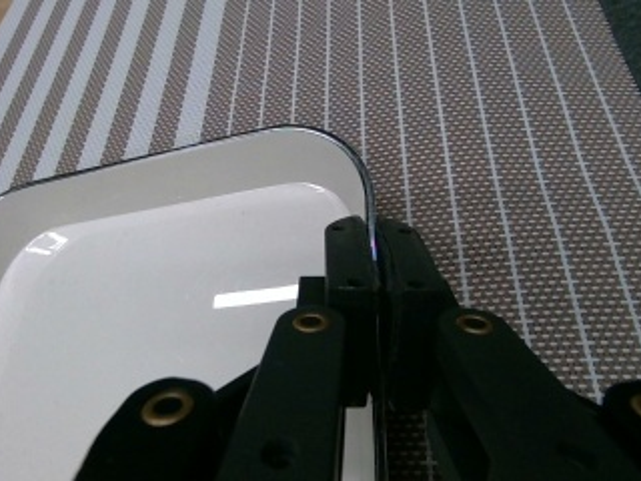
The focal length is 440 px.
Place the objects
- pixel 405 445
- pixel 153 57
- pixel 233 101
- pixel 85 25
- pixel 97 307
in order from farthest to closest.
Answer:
pixel 85 25
pixel 153 57
pixel 233 101
pixel 97 307
pixel 405 445

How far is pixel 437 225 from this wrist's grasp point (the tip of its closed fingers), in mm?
28

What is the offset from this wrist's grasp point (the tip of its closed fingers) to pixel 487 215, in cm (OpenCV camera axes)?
(3.6, -1.4, 1.0)

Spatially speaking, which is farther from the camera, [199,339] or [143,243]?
[143,243]

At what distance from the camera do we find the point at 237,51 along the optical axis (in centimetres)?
18.6

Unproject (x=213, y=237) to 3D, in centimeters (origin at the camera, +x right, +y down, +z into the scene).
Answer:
(-3.5, -0.1, 14.2)

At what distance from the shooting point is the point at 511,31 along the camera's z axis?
0.497 feet

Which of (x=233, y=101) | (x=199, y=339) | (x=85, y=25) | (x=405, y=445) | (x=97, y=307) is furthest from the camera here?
(x=85, y=25)

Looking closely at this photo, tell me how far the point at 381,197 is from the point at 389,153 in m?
0.016

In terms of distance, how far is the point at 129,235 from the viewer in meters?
0.154

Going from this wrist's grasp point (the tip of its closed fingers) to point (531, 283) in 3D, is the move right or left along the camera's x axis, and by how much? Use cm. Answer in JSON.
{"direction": "right", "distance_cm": 4.3}

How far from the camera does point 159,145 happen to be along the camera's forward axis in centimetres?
17.3

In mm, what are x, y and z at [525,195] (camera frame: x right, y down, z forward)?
(59, -13, 123)

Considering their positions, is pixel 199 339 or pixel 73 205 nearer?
pixel 199 339

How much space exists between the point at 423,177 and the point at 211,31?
0.128m

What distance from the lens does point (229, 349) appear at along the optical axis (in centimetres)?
11.8

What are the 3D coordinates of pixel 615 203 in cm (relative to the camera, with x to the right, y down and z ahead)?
(8.1, -1.0, 11.6)

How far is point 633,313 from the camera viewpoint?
10.3 cm

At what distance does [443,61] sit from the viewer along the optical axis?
15.2 centimetres

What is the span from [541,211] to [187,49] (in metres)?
0.164

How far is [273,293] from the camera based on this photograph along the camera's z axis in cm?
12.2

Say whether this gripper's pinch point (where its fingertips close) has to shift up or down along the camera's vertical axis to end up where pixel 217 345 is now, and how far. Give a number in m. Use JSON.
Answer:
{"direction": "down", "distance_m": 0.022}

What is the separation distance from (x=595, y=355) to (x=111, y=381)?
13.1 cm

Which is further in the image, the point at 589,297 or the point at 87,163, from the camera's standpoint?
the point at 87,163

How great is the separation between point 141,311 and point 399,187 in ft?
0.298

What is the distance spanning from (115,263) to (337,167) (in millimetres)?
88

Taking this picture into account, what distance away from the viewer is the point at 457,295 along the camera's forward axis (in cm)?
11.5
